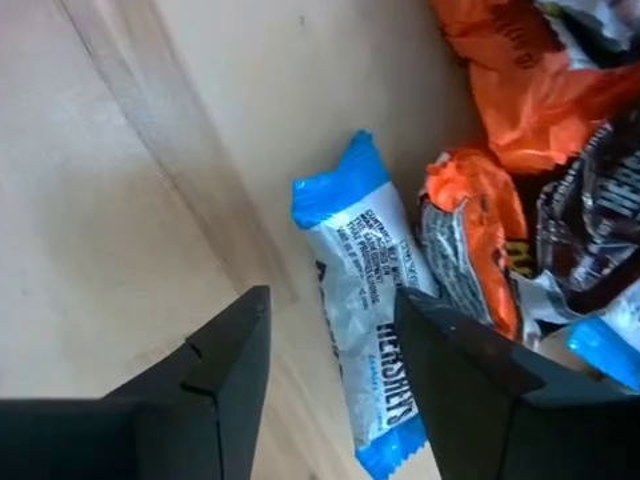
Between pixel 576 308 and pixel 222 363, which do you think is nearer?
pixel 222 363

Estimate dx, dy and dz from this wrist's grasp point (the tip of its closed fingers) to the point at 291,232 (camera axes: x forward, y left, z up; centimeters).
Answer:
(0.9, 1.4, 2.0)

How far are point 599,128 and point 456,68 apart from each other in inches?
1.42

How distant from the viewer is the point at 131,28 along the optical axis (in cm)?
10.0

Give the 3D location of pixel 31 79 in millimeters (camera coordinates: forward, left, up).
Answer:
(100, 69, 38)

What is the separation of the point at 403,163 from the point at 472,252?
3.1cm

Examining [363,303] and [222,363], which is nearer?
[222,363]

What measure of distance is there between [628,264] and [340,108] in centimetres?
7.9

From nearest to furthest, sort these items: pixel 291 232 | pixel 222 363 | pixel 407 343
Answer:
1. pixel 222 363
2. pixel 407 343
3. pixel 291 232

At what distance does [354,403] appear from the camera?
0.110m

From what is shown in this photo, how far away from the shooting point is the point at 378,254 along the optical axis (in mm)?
104

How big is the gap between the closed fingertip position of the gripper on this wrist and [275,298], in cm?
2.4

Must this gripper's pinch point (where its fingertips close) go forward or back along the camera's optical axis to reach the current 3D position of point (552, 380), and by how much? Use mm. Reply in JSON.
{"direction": "back", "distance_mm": 48}

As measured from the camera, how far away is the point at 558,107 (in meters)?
0.099

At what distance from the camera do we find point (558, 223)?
0.105 metres

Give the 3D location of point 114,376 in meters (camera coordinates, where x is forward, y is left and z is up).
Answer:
(0.125, 0.060, -0.040)

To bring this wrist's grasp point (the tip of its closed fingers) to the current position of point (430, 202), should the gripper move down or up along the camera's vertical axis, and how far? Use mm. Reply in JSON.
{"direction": "up", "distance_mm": 27}

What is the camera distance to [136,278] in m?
0.117

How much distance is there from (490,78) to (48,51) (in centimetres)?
10.2

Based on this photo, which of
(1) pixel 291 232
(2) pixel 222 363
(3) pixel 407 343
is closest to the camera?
(2) pixel 222 363

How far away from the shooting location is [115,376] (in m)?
0.125

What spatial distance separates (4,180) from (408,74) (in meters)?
0.106

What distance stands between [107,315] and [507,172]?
112 mm

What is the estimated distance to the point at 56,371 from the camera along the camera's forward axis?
4.79 inches

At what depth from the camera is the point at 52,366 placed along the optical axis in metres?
0.121

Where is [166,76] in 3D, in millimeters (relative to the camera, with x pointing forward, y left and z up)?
(103, 37, 40)
